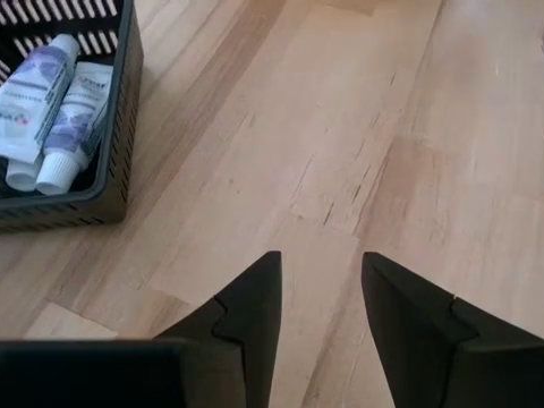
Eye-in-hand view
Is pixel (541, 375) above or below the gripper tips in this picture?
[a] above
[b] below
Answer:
[b] below
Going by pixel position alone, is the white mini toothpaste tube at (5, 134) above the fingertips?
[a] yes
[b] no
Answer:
[a] yes
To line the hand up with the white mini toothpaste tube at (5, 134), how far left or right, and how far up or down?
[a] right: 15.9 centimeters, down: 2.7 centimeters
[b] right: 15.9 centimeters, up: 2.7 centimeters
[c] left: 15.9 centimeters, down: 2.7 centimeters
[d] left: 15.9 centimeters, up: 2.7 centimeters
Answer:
[d] left: 15.9 centimeters, up: 2.7 centimeters
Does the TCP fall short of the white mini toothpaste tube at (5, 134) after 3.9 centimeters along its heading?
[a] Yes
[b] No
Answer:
[a] Yes
